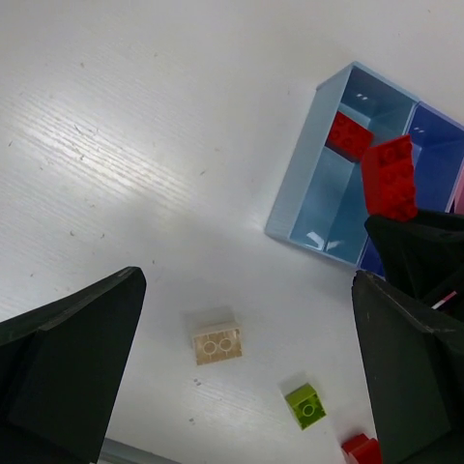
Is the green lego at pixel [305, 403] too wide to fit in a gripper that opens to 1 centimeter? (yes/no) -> Yes.
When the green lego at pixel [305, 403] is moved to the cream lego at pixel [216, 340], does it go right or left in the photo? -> left
